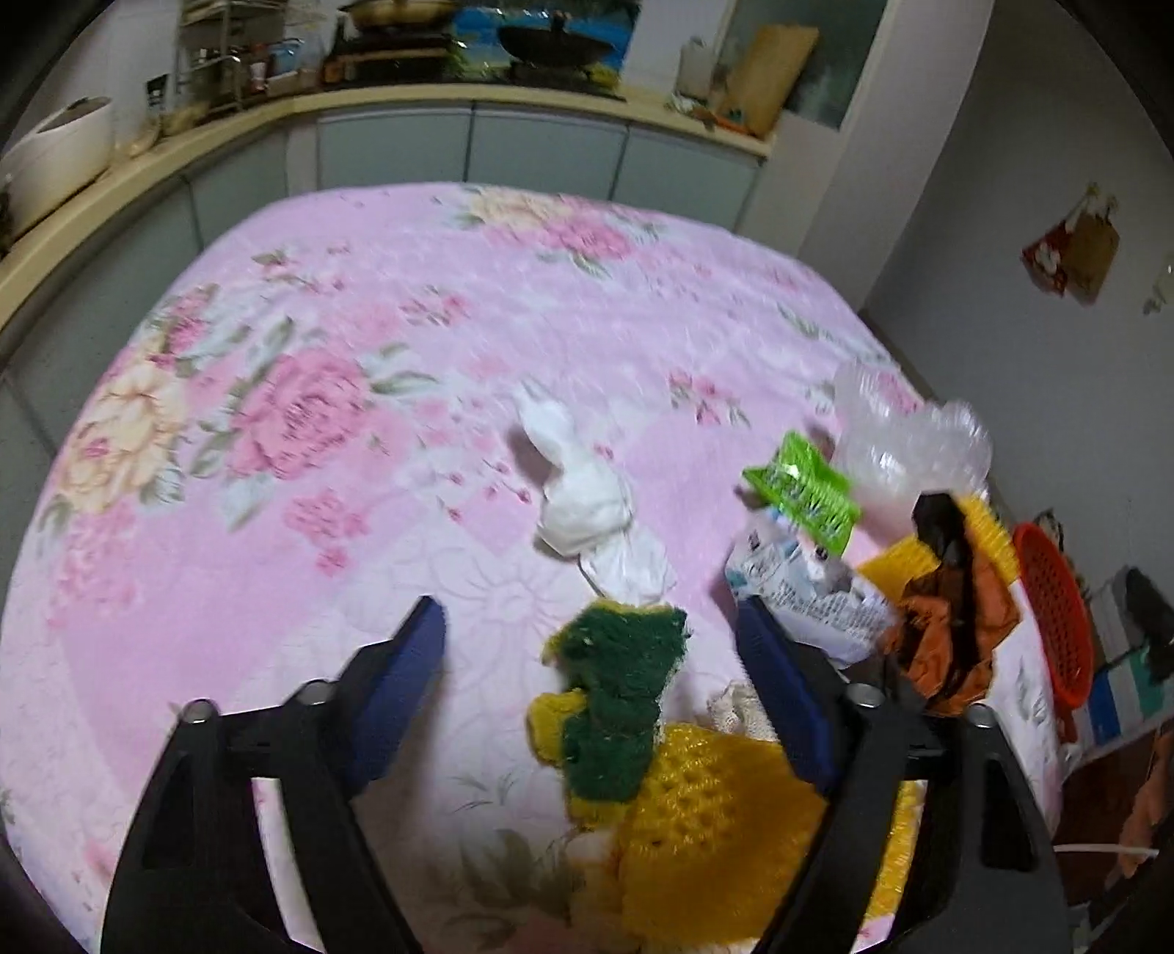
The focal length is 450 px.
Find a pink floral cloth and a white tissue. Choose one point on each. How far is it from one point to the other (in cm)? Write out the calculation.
Pink floral cloth: pixel (299, 452), depth ≈ 17.0 cm
White tissue: pixel (588, 511), depth ≈ 16.0 cm
Difference across the image ≈ 12.9 cm
Depth difference = 17.0 - 16.0 = 1.0 cm
Distance = sqrt(difference across the image^2 + depth difference^2) = sqrt(12.9^2 + 1.0^2) = 12.9 cm
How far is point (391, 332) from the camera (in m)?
0.224
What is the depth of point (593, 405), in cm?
22.2
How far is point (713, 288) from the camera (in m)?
0.331
